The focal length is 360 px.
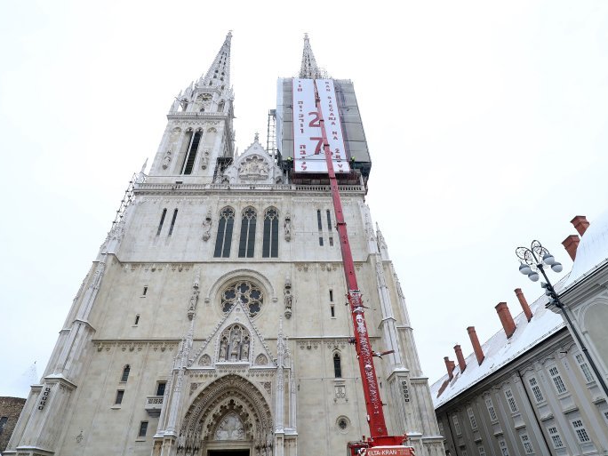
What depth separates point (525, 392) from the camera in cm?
2230

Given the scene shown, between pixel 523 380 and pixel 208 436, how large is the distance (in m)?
19.3

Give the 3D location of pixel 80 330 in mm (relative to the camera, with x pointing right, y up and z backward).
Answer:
(-12801, -5853, -21423)

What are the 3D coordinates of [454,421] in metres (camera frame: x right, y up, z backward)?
(12.65, -16.25, -29.96)

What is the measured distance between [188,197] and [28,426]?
17290 mm

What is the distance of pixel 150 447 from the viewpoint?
757 inches

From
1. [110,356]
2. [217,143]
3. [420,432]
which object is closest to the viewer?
[420,432]

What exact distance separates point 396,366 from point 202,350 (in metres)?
11.0

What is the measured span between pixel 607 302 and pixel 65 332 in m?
27.9

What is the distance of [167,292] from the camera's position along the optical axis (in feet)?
81.2

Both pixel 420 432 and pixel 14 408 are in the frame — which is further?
pixel 14 408

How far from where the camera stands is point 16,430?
1816 cm

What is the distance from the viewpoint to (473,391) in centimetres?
2728

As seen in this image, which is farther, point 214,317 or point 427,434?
point 214,317

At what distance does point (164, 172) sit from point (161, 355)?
16.0 meters

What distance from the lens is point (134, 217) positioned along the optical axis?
28401 mm

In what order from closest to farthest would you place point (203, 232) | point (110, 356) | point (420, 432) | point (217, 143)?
point (420, 432) → point (110, 356) → point (203, 232) → point (217, 143)

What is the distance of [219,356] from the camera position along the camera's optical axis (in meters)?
20.9

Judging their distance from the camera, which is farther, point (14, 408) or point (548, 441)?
point (14, 408)

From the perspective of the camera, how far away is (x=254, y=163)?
32.9m

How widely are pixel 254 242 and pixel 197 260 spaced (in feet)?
14.0

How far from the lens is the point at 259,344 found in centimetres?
2128

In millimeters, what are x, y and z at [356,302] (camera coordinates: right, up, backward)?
(2408, -3439, -16677)
